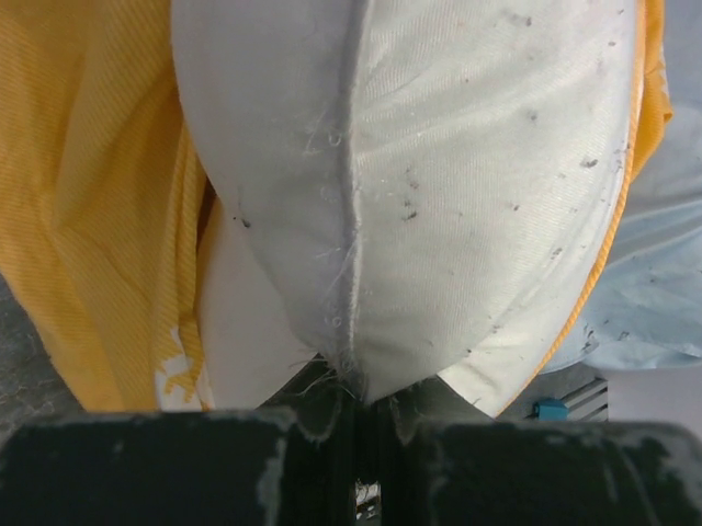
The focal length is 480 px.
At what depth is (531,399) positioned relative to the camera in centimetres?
66.1

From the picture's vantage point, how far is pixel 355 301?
0.325ft

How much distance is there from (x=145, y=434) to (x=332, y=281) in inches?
2.69

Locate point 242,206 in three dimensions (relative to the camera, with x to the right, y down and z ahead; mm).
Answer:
(-25, -13, 111)

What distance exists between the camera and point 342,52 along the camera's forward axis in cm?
9.2

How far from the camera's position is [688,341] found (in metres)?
0.581

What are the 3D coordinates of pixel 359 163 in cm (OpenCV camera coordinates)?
(0.2, -2.0, 9.6)

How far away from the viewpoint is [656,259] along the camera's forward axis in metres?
0.534

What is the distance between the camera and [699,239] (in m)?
0.512

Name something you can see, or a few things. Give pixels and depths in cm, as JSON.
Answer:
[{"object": "plump white stuffed pillow", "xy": [451, 164], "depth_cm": 10.1}]

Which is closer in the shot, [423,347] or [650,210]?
[423,347]

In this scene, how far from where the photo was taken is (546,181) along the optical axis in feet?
0.362

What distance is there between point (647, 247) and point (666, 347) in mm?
175

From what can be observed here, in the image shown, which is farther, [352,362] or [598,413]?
[598,413]

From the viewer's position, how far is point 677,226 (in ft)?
1.691

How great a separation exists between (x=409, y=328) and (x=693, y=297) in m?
0.595

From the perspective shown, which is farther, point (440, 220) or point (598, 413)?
point (598, 413)

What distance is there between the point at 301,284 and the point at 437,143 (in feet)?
0.138
